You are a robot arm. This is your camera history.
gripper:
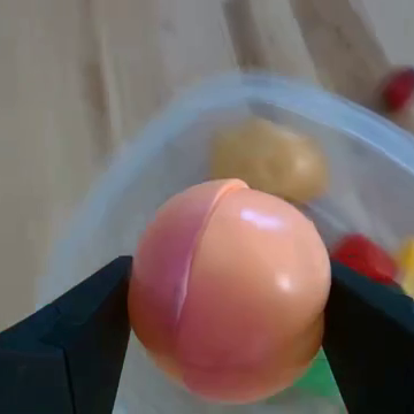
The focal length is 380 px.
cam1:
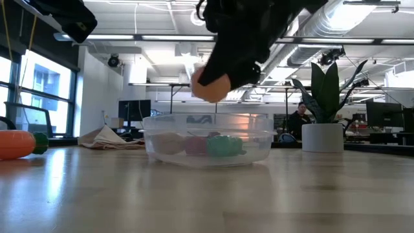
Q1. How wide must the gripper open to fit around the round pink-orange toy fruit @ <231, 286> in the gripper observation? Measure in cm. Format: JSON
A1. {"answer_cm": 4.8}

